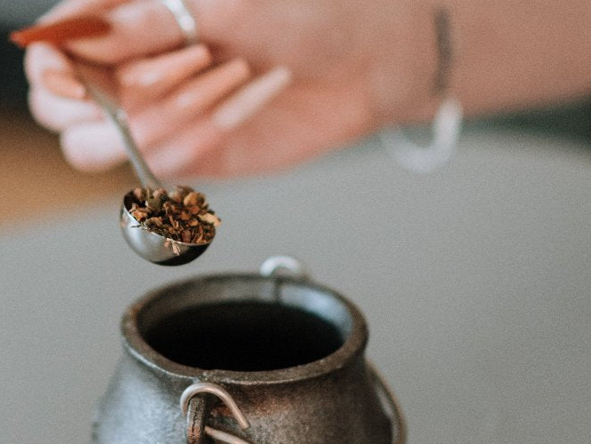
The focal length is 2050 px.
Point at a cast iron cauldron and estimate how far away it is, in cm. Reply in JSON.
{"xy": [245, 421], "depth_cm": 56.3}
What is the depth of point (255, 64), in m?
0.806
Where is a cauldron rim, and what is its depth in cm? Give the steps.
Location: (244, 376)
Edges: (122, 328), (366, 332)
Apparent size = √((366 - 122)² + (332 - 328)²) = 244 px
Real size ≈ 7.0 cm
Depth = focal length × real size / apparent size = 2050 × 7.0 / 244 = 58.8 cm
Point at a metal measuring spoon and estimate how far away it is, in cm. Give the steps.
Location: (128, 224)
Edges: (82, 70), (170, 265)
Apparent size = √((170 - 82)² + (265 - 70)²) = 214 px
Real size ≈ 6.5 cm
Depth = focal length × real size / apparent size = 2050 × 6.5 / 214 = 62.3 cm
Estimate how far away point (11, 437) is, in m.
0.711
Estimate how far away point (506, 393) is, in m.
0.738
